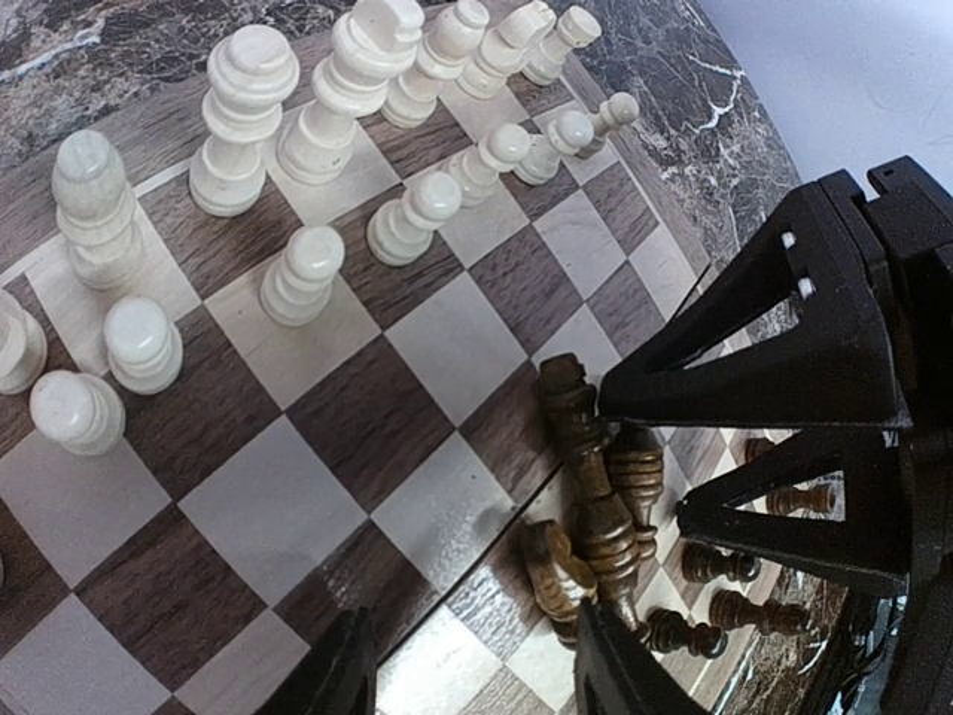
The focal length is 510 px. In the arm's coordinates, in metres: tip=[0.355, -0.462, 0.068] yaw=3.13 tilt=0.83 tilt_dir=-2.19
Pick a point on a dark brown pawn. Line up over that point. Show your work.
Dark brown pawn: pixel (733, 611)
Going straight down, the gripper lands at: (422, 607)
Offset right in the picture ≈ 0.126 m
Offset up in the picture ≈ -0.028 m
Picture right, in the arm's axes = (cos(yaw), sin(yaw)) = (cos(3.13), sin(3.13)) = (-1.000, 0.012)
Picture up, in the arm's axes = (-sin(yaw), cos(yaw)) = (-0.012, -1.000)
Move = offset right × picture right + offset up × picture up = 0.126 × (-1.000, 0.012) + (-0.028) × (-0.012, -1.000) = (-0.126, 0.030) m
Goal = tip + move = (0.355, -0.462) + (-0.126, 0.030) = (0.229, -0.432) m
Distance to move = √((-0.126)² + 0.030²) = 0.130 m
Lined up before the move (within 0.02 m)? 0.130 ≥ 0.02, so no
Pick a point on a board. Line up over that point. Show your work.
Board: pixel (349, 461)
Going straight down, the gripper lands at: (422, 607)
Offset right in the picture ≈ -0.017 m
Offset up in the picture ≈ 0.036 m
Picture right, in the arm's axes = (cos(yaw), sin(yaw)) = (cos(3.13), sin(3.13)) = (-1.000, 0.012)
Picture up, in the arm's axes = (-sin(yaw), cos(yaw)) = (-0.012, -1.000)
Move = offset right × picture right + offset up × picture up = -0.017 × (-1.000, 0.012) + 0.036 × (-0.012, -1.000) = (0.017, -0.036) m
Goal = tip + move = (0.355, -0.462) + (0.017, -0.036) = (0.372, -0.498) m
Distance to move = √(0.017² + (-0.036)²) = 0.040 m
Lined up before the move (within 0.02 m)? 0.040 ≥ 0.02, so no
